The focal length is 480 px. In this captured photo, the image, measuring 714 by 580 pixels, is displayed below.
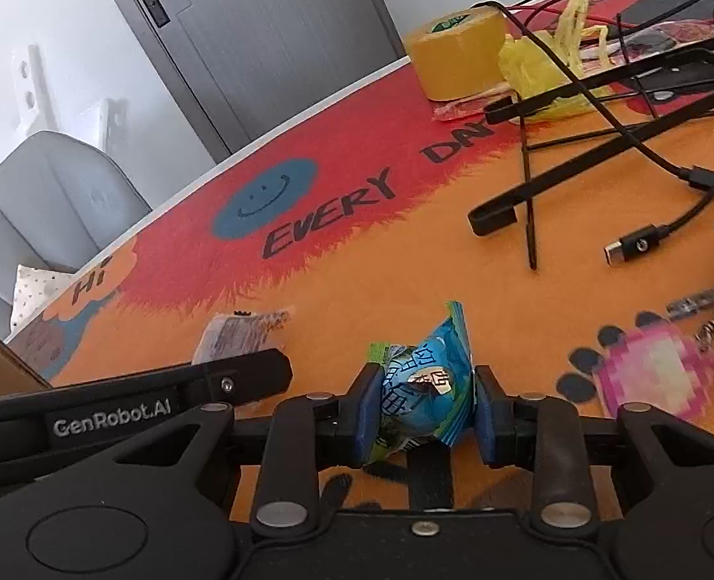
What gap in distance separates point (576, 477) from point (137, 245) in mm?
454

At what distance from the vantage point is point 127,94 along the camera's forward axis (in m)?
1.587

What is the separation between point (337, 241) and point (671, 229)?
178mm

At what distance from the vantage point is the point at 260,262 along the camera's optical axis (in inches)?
11.81

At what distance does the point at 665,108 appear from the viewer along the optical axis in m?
0.219

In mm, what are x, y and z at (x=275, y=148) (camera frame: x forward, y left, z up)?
(434, 78, 130)

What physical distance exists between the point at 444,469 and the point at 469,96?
0.268m

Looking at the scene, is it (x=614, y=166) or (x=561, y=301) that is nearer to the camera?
(x=561, y=301)

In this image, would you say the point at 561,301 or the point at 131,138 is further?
the point at 131,138

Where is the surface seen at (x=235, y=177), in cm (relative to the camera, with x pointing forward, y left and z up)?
(42.8, 11.3, 10.1)

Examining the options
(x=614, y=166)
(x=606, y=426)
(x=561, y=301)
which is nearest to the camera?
(x=606, y=426)

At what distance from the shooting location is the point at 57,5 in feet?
4.263

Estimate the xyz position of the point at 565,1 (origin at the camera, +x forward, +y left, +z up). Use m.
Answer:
(0.399, -0.207, 0.297)

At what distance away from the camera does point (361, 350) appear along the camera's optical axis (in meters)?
0.211

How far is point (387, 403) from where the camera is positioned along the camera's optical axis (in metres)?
0.125

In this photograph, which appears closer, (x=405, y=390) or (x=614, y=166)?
(x=405, y=390)

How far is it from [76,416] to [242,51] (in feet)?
5.958

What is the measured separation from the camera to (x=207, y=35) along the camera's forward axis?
1.560 metres

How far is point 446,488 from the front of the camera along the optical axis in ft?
0.493

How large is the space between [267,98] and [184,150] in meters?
0.387

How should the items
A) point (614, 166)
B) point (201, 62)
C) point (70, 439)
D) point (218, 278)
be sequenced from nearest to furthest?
1. point (70, 439)
2. point (614, 166)
3. point (218, 278)
4. point (201, 62)

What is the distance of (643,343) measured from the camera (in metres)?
0.146

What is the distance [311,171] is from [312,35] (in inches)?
62.53
